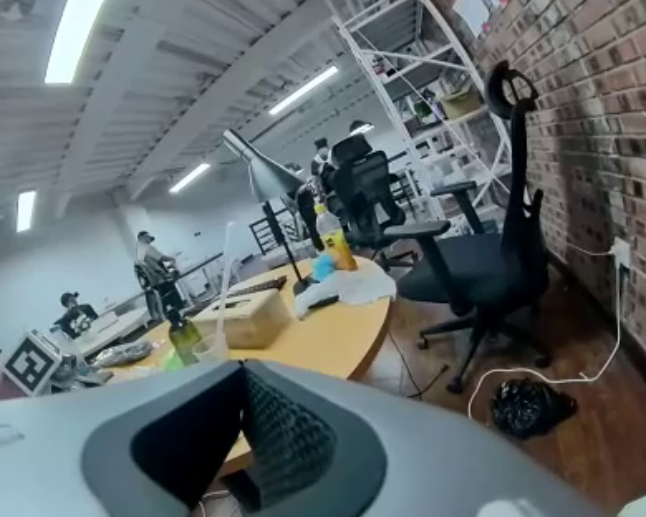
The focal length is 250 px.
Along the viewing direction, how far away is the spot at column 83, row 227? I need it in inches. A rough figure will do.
roughly 125 in

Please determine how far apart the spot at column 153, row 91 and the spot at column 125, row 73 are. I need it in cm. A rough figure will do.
roughly 91 cm

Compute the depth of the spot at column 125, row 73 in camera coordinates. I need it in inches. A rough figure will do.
roughly 56 in

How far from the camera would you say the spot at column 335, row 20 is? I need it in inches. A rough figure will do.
roughly 54 in

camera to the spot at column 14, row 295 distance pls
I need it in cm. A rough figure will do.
roughly 195 cm

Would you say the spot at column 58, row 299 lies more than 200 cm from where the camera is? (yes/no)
yes

